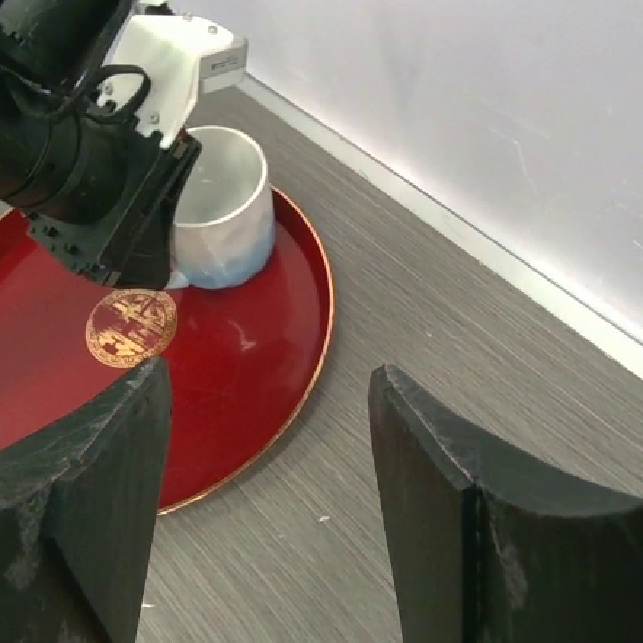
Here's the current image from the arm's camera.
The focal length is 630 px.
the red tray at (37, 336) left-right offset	Left by 18.0 cm
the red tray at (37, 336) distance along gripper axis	20.3 cm
